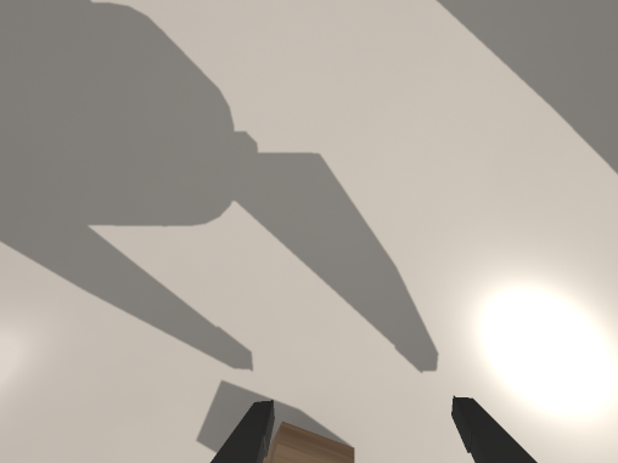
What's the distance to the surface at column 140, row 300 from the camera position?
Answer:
about 5.7 inches
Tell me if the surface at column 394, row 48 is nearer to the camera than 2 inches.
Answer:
no
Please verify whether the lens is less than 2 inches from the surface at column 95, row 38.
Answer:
no
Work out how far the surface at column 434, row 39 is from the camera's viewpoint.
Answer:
about 4.5 inches
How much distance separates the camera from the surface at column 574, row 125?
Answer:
about 4.6 inches
